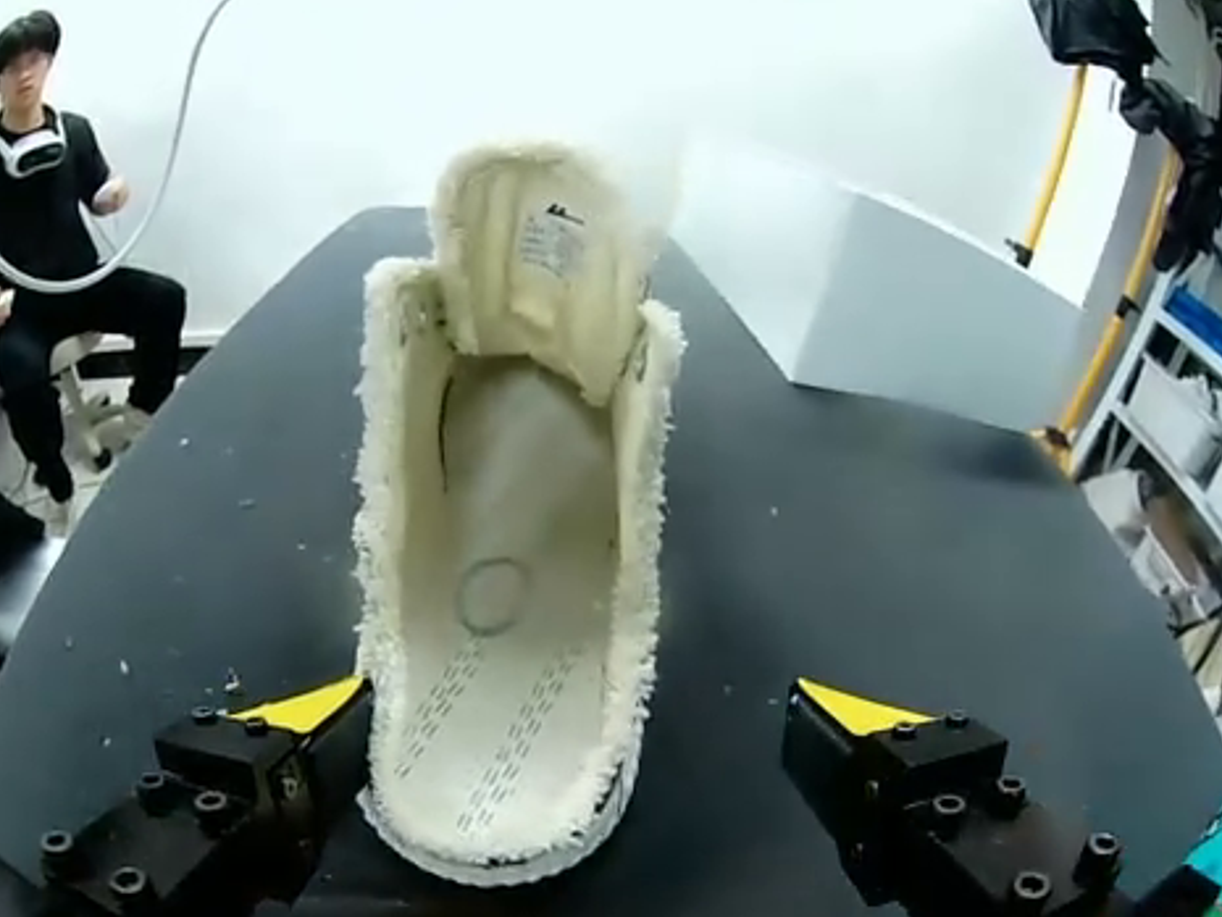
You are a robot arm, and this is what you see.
### How wide is the shoe at pixel <540, 232>, so I know how far to open the claw in inches? No need to be exact. Just the number.
3

### dist the insole at pixel <497, 776> to the shoe at pixel <540, 232> in inches? No need to be exact. Just the number.
6

